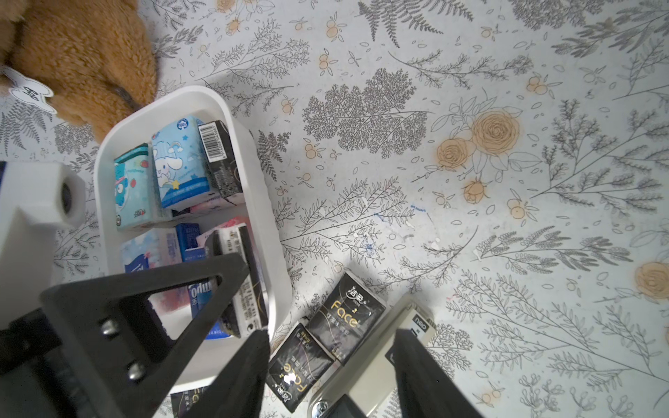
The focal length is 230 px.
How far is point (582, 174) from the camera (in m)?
0.200
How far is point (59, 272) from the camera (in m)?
0.324
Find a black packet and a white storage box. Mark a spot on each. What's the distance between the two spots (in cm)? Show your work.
Black packet: at (345, 319), depth ≈ 20.9 cm
White storage box: at (196, 100), depth ≈ 22.8 cm
Difference in the image plane ≈ 23.8 cm
Depth difference = 22.8 - 20.9 = 1.9 cm
Straight-line distance = sqrt(difference in the image plane^2 + depth difference^2) = sqrt(23.8^2 + 1.9^2) = 23.9 cm
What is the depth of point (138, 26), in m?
0.289
